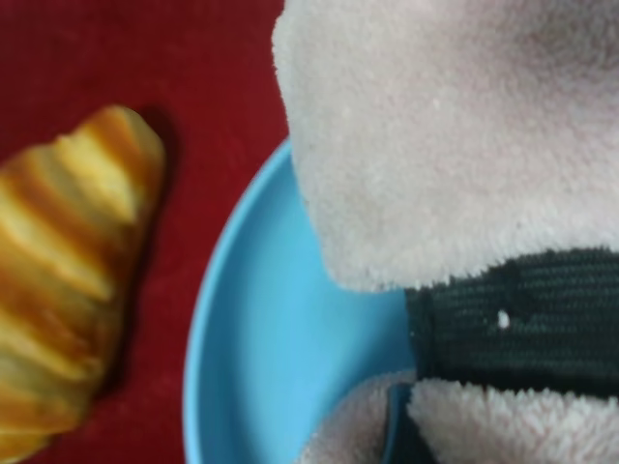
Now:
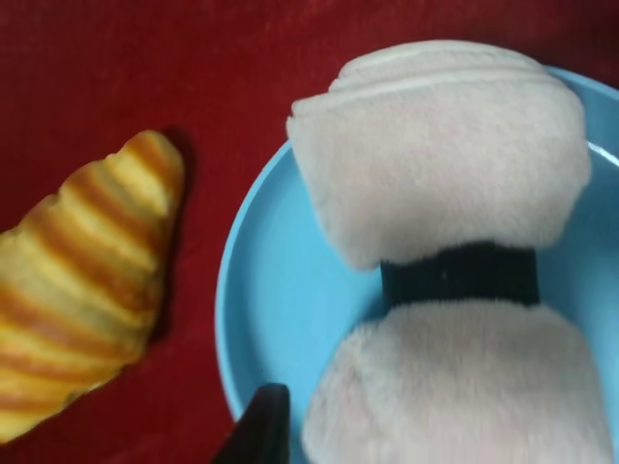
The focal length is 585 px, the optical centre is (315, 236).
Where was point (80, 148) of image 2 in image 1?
[30, 127]
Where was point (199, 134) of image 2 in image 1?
[187, 115]
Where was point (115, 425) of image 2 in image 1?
out of view
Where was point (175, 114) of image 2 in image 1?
[157, 87]
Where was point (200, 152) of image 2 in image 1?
[187, 138]
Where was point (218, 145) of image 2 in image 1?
[210, 130]
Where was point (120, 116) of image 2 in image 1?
[85, 87]
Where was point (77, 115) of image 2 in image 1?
[30, 84]
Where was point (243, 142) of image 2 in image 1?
[244, 128]
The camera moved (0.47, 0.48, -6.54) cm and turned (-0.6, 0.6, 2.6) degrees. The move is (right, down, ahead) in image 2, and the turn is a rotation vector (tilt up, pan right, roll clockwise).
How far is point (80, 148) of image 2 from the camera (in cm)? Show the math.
In image 1: (30, 127)
Lens distortion: small
Without the rotation = (30, 127) rotated by (0.6, -0.6, -2.6) degrees = (17, 133)
Disparity in x = 17 - 80 = -63 px
Pixels from centre = 17 - 315 = -298 px
Depth = (focal length * move right - pixels from centre * move ahead) / disparity = (585 * 0.47 - (-298) * (-6.54)) / (-63) = (274.95 - 1948.92) / (-63) = -1673.97 / (-63) = 26.6 cm
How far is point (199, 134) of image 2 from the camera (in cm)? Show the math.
In image 1: (187, 115)
Lens distortion: small
Without the rotation = (187, 115) rotated by (0.6, -0.6, -2.6) degrees = (175, 114)
Disparity in x = 175 - 199 = -24 px
Pixels from centre = 175 - 315 = -140 px
Depth = (focal length * move right - pixels from centre * move ahead) / disparity = (585 * 0.47 - (-140) * (-6.54)) / (-24) = (274.95 - 915.6) / (-24) = -640.65 / (-24) = 26.7 cm
